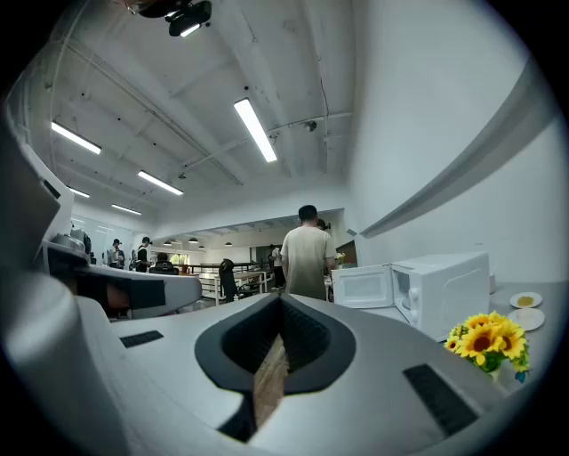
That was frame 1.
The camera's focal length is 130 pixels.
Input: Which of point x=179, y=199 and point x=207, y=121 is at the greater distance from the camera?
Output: point x=179, y=199
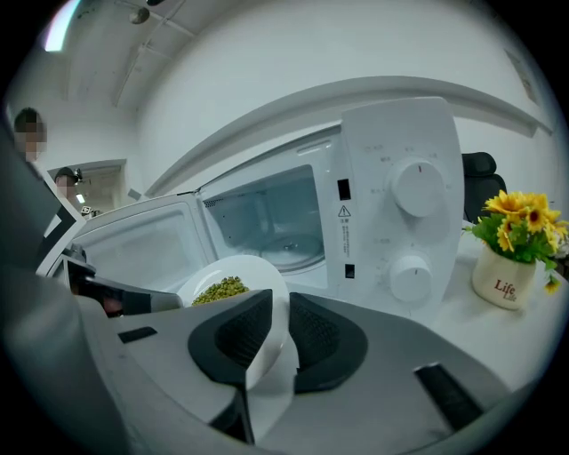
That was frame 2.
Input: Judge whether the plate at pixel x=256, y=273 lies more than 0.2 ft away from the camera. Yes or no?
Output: Yes.
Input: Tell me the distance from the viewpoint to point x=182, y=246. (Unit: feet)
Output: 0.9
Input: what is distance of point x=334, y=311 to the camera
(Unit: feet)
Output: 0.2
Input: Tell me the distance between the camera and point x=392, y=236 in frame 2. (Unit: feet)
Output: 0.3
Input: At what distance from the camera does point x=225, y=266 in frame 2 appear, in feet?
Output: 0.5
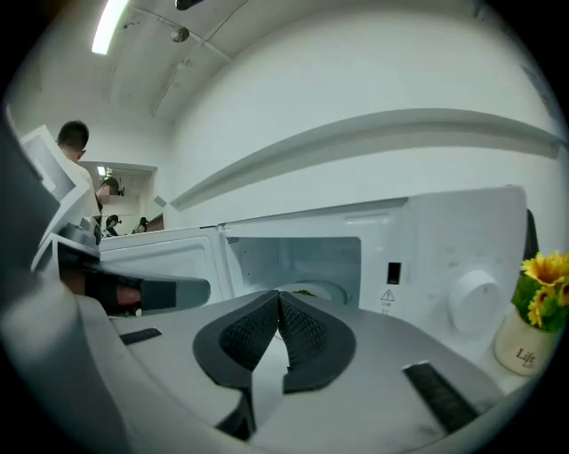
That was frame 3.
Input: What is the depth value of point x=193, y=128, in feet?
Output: 4.4
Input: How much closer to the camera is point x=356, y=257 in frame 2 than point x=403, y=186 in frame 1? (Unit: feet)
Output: 2.9
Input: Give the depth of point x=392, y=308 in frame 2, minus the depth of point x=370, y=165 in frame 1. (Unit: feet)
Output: -5.1
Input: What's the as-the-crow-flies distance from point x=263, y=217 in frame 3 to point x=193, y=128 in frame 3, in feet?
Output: 6.7
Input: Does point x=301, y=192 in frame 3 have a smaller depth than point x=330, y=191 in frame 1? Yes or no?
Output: Yes.
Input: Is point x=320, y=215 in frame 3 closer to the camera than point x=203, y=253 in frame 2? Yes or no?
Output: Yes.
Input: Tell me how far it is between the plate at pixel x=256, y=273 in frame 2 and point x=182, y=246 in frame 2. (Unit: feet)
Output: 0.8
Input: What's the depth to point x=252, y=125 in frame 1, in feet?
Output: 5.4
